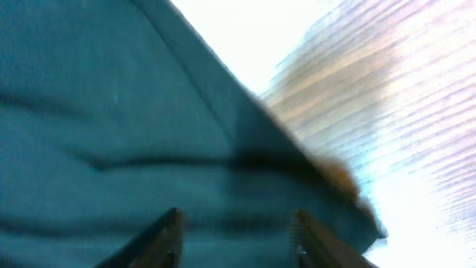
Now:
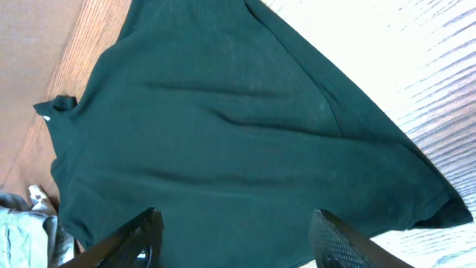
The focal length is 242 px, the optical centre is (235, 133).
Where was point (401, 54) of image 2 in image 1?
[416, 35]
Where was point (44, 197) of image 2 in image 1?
out of view
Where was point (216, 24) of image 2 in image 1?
out of view
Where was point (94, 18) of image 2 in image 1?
out of view
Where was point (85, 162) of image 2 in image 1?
out of view
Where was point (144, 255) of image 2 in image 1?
on the gripper
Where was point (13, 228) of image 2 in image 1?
out of view
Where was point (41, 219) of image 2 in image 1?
out of view
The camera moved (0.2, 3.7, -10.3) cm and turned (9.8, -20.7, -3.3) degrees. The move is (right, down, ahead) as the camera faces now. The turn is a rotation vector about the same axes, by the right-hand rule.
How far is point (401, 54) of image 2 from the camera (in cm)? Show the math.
Same point in image 1: (416, 35)
Lens distortion: small
With the camera's turn undone = (416, 35) rotated by (-9.8, 20.7, 3.3) degrees = (599, 65)
Shift in x = 599 - 401 = 198 px
Pixels from centre = 599 - 235 = 364 px
Depth = (focal length · move right - pixels from centre · move ahead) / shift = (242 · 0.2 - 364 · (-10.3)) / 198 = (48.4 - (-3749.2)) / 198 = 3797.6 / 198 = 19.2 cm
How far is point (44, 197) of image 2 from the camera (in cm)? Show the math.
Same point in image 1: out of view, so can't triangulate
Depth by eye ≈ 61.6 cm
